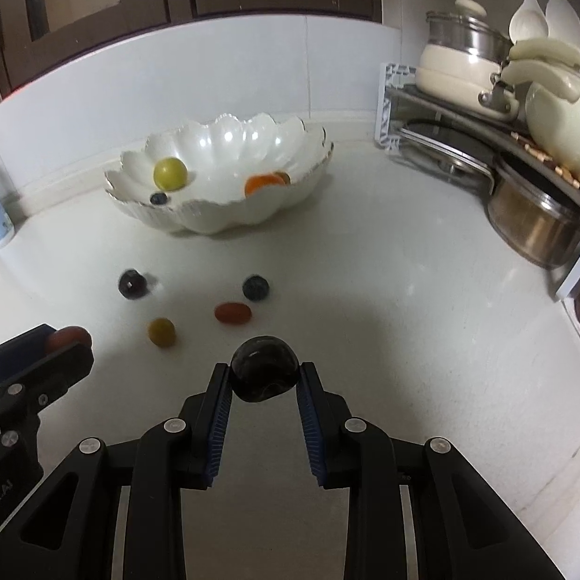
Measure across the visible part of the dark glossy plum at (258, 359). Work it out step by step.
Physical span ≈ 2.6 cm
Opposite edges: (250, 338), (274, 397)
Apparent span = √((274 - 250)² + (397 - 338)²) = 64 px
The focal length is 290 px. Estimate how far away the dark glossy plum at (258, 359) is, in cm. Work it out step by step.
Distance = focal length · physical span / apparent span = 290 · 2.6 / 64 = 11.8 cm
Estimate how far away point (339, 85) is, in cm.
40.3
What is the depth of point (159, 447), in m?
0.068
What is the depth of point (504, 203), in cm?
26.1
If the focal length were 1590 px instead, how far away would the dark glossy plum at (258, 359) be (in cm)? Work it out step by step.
Distance = focal length · physical span / apparent span = 1590 · 2.6 / 64 = 64.6 cm
